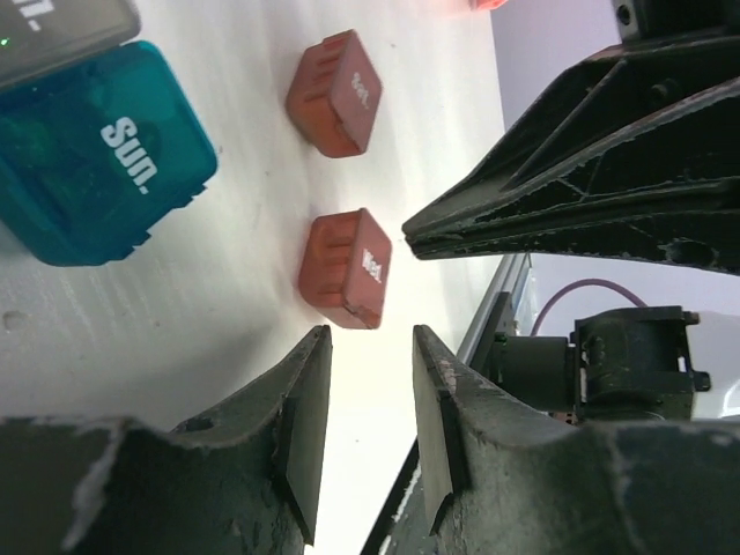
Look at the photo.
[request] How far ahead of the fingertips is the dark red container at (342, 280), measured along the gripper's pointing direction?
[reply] 1.4 cm.
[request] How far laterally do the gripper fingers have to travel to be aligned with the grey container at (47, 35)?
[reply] Left: 4.9 cm.
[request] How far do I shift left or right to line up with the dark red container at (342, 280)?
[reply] Left: 0.9 cm.
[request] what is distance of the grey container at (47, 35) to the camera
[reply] 6.9 cm.
